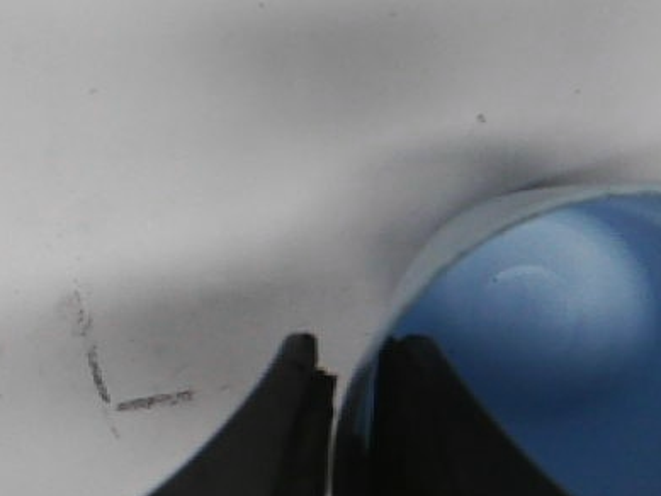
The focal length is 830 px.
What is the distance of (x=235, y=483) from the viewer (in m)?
0.082

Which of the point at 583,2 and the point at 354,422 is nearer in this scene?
the point at 354,422

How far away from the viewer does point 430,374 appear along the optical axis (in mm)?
109

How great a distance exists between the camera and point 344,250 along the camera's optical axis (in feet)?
0.593

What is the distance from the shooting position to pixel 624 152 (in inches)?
6.98

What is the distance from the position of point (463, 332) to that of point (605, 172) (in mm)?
48

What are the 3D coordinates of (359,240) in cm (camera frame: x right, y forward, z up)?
(0.6, 18.0, 0.2)

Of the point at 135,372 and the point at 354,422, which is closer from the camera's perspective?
the point at 354,422

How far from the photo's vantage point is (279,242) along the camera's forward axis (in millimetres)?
180

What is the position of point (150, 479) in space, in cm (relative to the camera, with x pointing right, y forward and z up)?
(-3.9, 18.9, -5.1)

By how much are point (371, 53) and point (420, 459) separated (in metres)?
0.104

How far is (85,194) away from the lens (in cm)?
17.8

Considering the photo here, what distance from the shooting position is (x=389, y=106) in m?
0.176

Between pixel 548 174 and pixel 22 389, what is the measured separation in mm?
122

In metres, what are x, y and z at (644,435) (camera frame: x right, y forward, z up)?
(0.065, 0.173, -0.039)

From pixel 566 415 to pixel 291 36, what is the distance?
103mm

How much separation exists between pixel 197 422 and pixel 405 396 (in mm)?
93

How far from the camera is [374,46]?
174 mm

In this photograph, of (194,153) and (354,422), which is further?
(194,153)

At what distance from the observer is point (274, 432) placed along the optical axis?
94mm

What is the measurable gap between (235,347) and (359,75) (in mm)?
65
